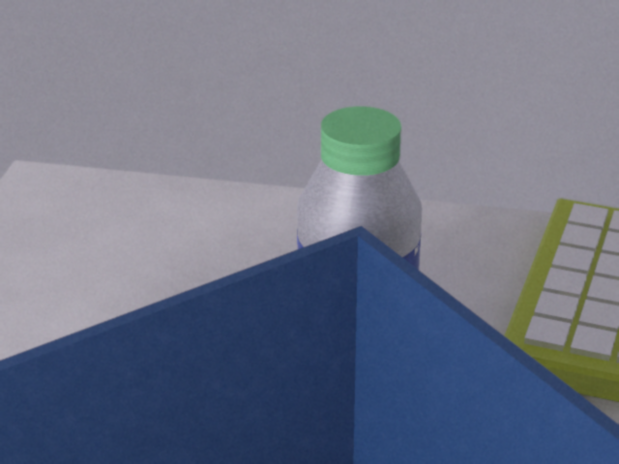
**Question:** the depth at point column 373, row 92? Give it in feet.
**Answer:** 8 feet

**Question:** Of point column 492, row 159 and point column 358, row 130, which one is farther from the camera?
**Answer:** point column 492, row 159

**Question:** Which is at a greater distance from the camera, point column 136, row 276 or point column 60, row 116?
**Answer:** point column 60, row 116

